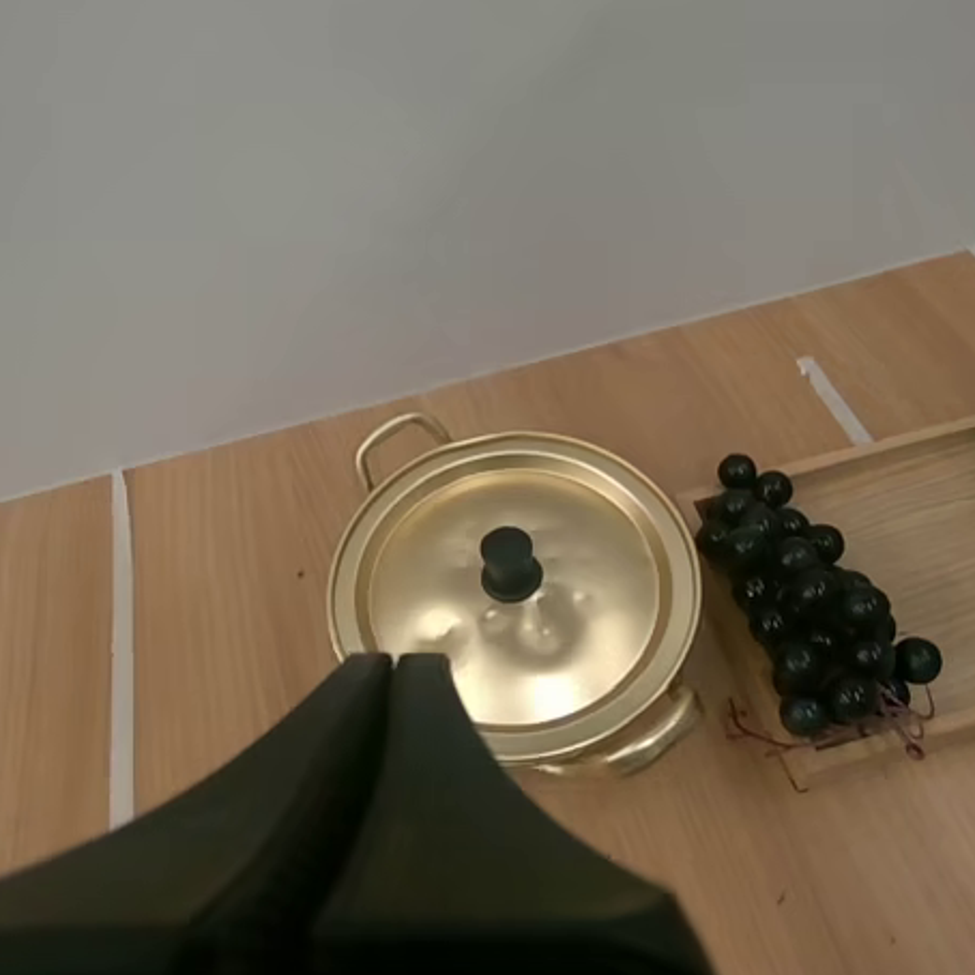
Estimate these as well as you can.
Q1. Exceeds 50 millimetres in width: the small black knob?
A1. No

Q2. What's the depth of the small black knob in this frame? A rough figure will do. Tell me briefly.
A2. From the lens, the small black knob is about 347 millimetres away.

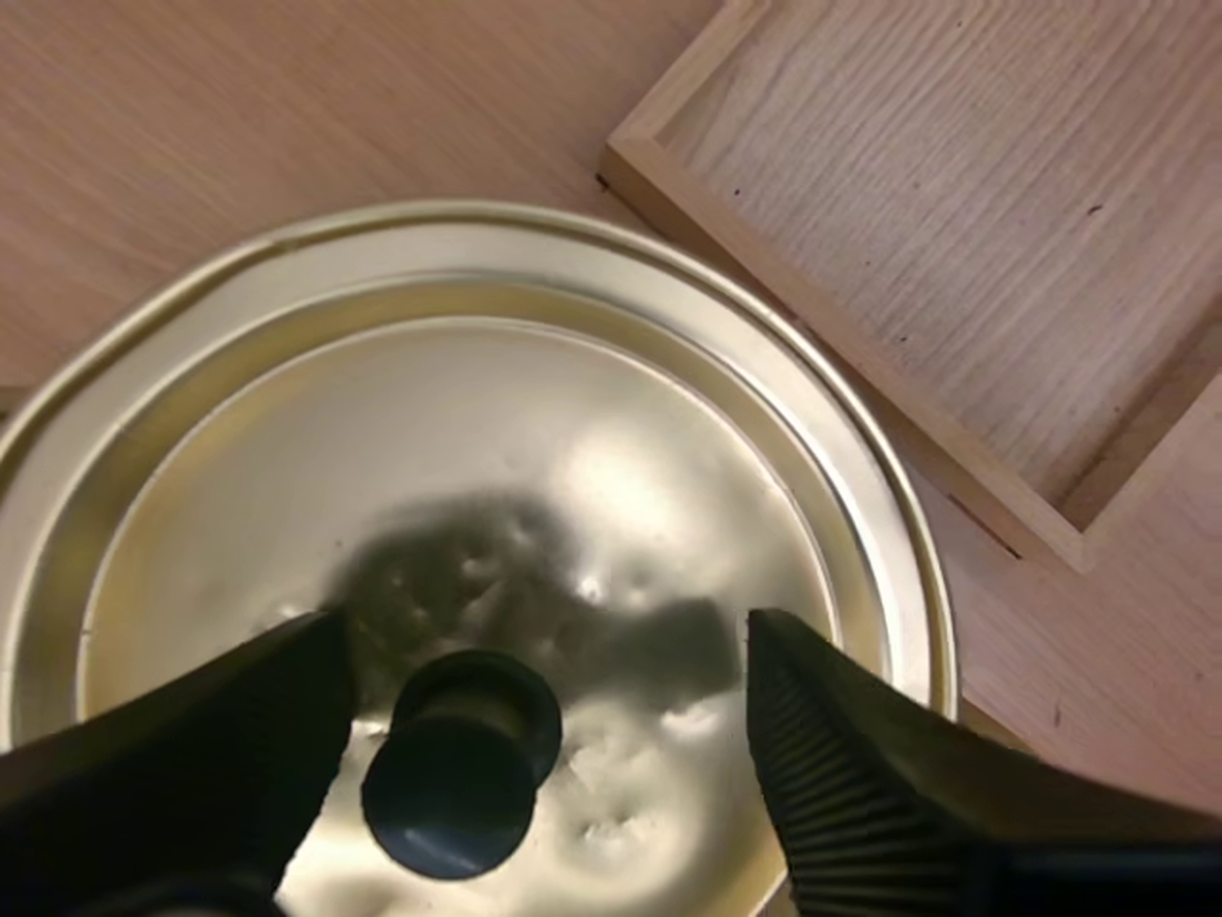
Q3. What's the depth of the lid in this frame? A rough figure will do. Tell me briefly.
A3. From the lens, the lid is about 127 millimetres away.

